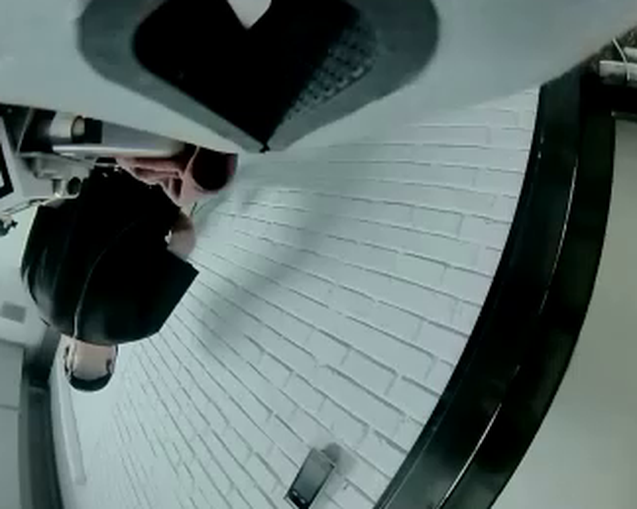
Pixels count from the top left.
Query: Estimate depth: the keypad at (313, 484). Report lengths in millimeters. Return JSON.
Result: {"value_mm": 546}
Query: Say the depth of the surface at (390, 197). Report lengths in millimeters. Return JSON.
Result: {"value_mm": 785}
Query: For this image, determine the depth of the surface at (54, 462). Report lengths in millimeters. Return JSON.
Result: {"value_mm": 1705}
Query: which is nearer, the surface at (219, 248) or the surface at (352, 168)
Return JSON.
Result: {"value": "surface at (352, 168)"}
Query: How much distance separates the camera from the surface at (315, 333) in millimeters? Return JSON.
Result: {"value_mm": 746}
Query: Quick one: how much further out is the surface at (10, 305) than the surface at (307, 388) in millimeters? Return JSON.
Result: {"value_mm": 1799}
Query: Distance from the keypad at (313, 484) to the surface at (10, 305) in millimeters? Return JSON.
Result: {"value_mm": 4301}
